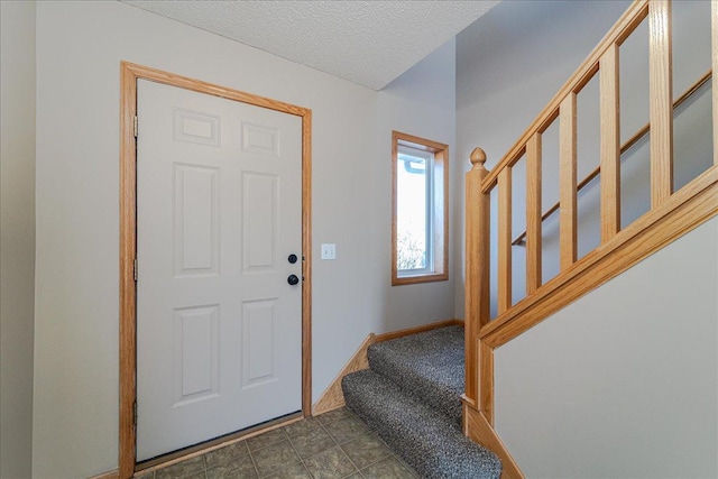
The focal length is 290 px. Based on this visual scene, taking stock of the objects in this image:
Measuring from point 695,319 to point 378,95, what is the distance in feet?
7.22

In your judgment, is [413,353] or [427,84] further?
[427,84]

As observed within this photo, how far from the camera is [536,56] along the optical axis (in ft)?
7.71

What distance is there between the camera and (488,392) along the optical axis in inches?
54.7

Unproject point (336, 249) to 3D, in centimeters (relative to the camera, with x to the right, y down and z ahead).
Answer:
(-17, 7, 209)

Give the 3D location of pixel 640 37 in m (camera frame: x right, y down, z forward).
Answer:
(1.80, -1.29, 1.85)

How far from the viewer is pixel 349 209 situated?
2.16 m

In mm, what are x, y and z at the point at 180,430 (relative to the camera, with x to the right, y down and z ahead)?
(-975, 1039, 1576)

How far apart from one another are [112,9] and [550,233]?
300cm

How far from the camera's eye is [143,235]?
1.50 metres

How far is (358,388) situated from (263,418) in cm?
63

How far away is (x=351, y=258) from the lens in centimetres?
218

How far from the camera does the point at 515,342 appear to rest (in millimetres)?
1292

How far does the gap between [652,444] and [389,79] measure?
2315 mm

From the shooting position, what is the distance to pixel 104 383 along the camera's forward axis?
1398 millimetres

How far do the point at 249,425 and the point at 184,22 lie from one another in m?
2.35

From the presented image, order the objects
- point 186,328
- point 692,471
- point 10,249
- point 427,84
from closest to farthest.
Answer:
point 692,471
point 10,249
point 186,328
point 427,84

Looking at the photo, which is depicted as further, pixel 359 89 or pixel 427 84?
pixel 427 84

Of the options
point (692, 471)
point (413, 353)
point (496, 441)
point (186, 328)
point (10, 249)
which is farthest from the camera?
point (413, 353)

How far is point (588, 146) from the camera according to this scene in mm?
2059

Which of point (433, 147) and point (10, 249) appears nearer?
point (10, 249)

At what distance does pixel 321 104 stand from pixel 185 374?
1878 millimetres

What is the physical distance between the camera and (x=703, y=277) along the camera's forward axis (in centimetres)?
84
